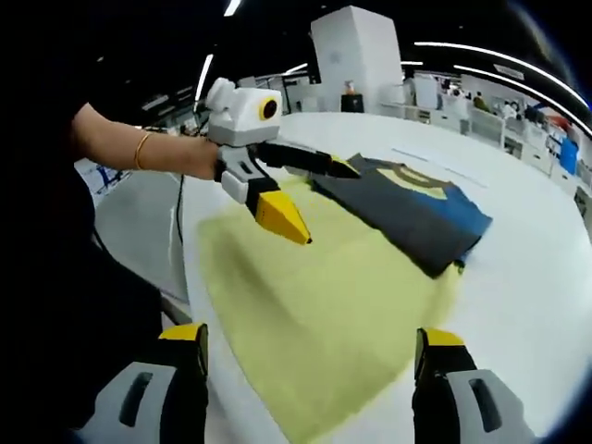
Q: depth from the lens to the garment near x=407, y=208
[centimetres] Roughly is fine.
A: Looks like 27 cm.
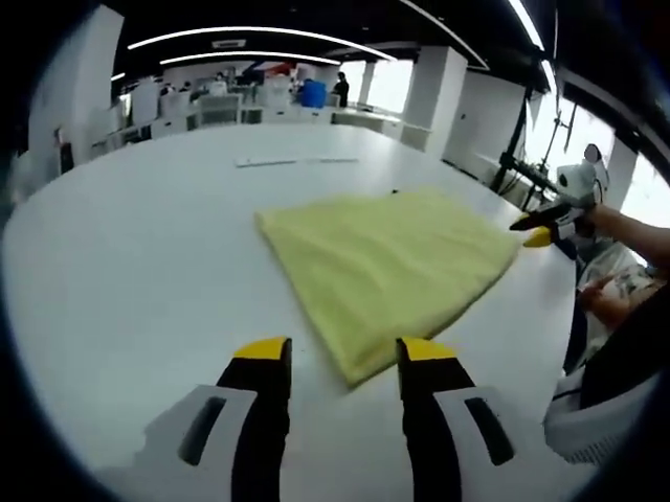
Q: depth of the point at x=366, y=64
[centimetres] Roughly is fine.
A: Looks like 490 cm.
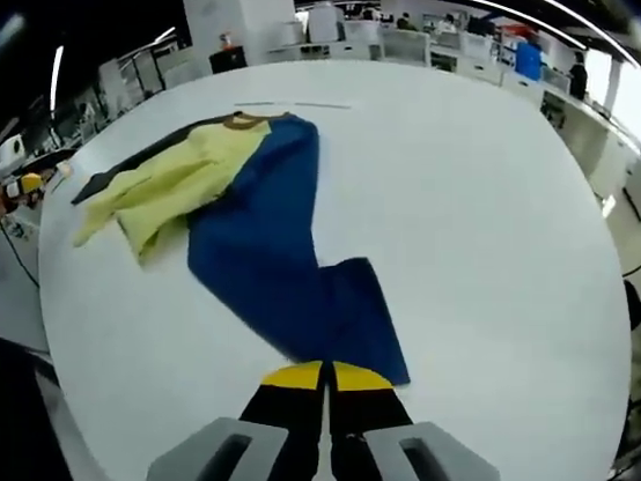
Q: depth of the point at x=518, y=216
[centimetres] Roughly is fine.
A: Looks like 18 cm.
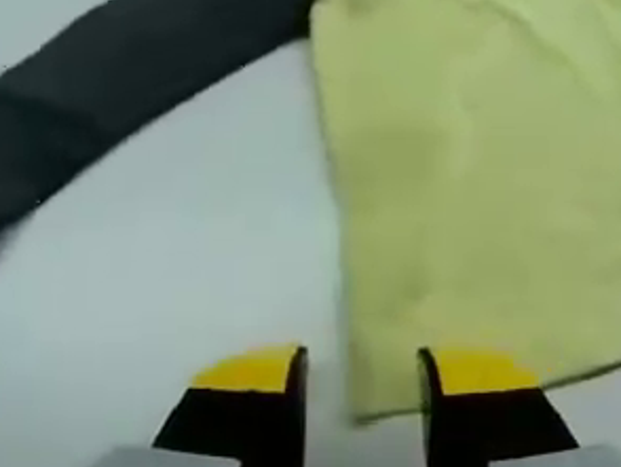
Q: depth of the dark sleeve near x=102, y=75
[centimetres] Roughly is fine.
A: Looks like 20 cm.
